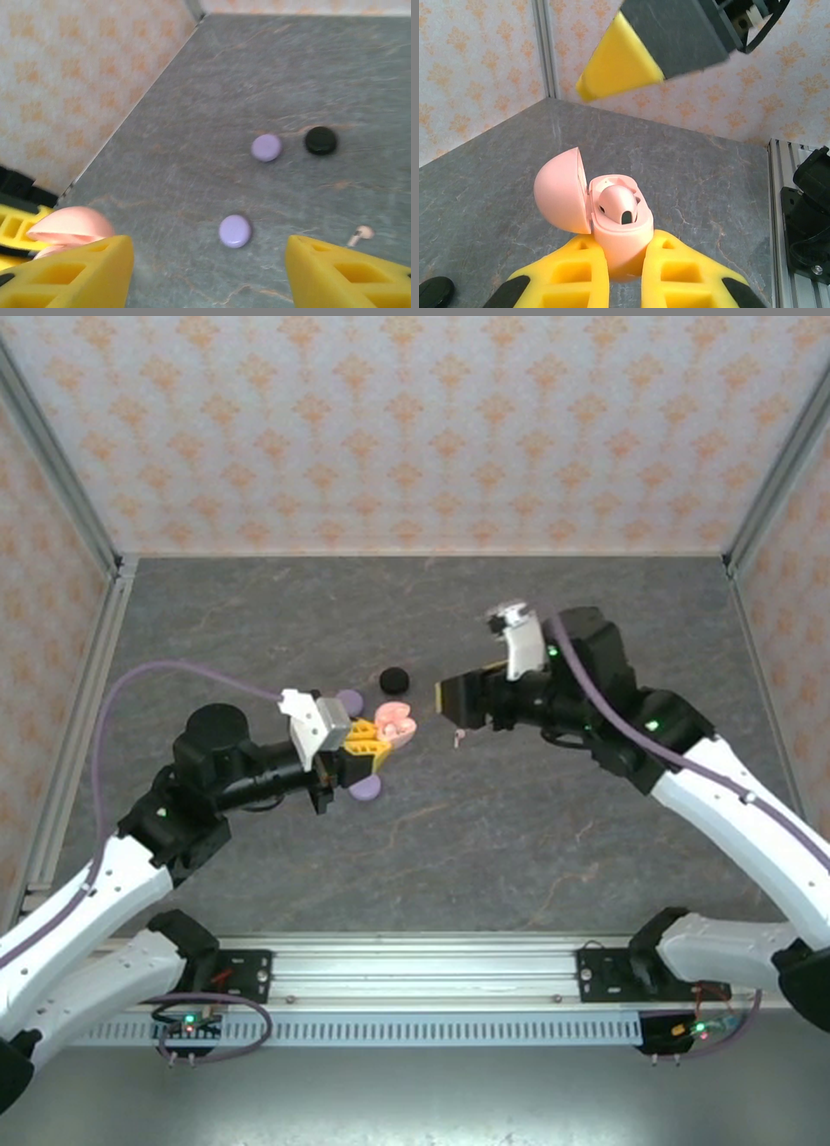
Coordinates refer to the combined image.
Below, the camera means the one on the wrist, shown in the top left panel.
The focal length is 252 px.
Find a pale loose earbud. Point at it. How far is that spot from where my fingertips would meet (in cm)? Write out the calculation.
Where the fingertips would meet: at (209, 245), depth ~ 9.3 cm
Pale loose earbud: at (361, 235), depth ~ 31.7 cm
Forward = object depth - fingertip depth = 31.7 - 9.3 = 22.4 cm
Right of the fingertips ~ 19.5 cm
Down from the fingertips ~ 7.2 cm
Straight-line distance = sqrt(forward**2 + right**2 + down**2) = sqrt(22.4**2 + 19.5**2 + 7.2**2) = 30.6 cm
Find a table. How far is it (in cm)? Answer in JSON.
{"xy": [308, 57], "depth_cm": 50.1}
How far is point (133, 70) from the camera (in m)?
0.743
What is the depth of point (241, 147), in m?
0.468
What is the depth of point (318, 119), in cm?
42.4
